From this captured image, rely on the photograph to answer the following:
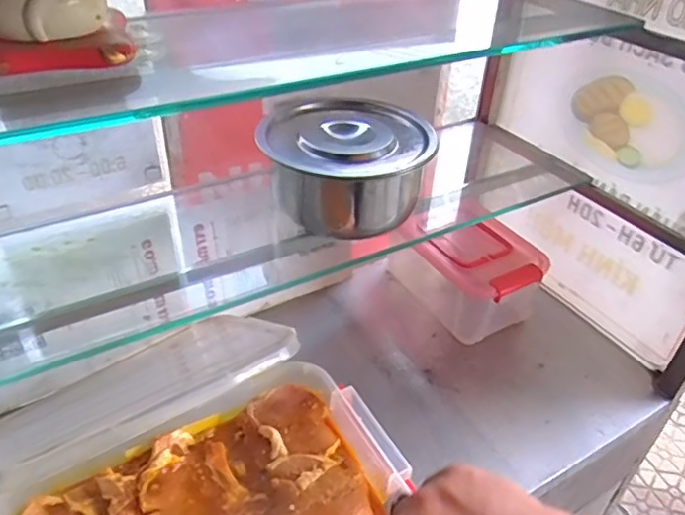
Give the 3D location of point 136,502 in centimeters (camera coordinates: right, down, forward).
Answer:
(-22.1, 26.2, 61.9)

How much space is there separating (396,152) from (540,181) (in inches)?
11.54

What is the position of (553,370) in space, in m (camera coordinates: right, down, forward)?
(0.347, 0.186, 0.951)

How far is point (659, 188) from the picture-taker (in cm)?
85.0

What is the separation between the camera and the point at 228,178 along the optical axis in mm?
1141

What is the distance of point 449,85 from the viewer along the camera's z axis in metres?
1.285

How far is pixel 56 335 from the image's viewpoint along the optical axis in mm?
808

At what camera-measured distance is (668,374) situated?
0.919 metres

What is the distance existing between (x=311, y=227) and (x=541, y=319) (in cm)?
51.9

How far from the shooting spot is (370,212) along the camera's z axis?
753 mm

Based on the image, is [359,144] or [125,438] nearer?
[125,438]

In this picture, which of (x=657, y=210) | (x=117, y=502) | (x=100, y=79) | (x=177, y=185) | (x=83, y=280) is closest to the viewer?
(x=100, y=79)

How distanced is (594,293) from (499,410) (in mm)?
294

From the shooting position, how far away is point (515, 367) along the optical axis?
0.941 meters

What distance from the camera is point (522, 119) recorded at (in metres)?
1.007

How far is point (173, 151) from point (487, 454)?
755mm

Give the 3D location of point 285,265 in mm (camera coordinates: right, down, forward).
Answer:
(-101, 15, 1024)

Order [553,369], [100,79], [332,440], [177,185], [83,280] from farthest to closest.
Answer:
1. [177,185]
2. [553,369]
3. [83,280]
4. [332,440]
5. [100,79]

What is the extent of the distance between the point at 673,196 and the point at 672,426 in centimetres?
168.4

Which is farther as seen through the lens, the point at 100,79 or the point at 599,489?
the point at 599,489

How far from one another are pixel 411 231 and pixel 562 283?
30.9 cm

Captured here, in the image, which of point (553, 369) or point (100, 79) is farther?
point (553, 369)

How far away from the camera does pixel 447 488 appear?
318 mm
